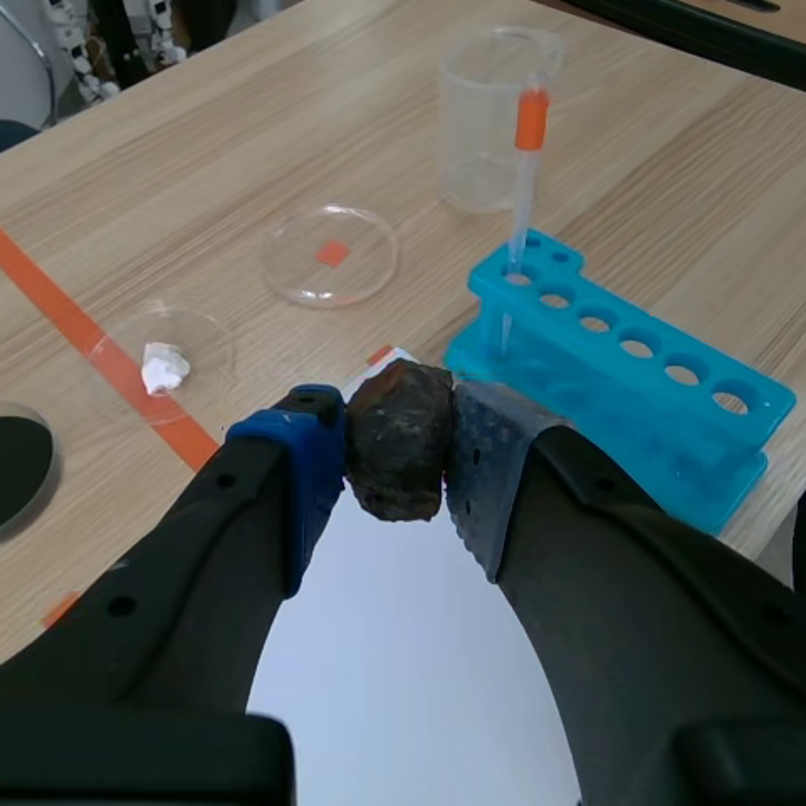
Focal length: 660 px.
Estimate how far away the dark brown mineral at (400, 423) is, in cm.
14.8
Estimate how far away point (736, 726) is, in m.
0.055
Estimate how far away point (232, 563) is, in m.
0.094
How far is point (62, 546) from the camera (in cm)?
32.7
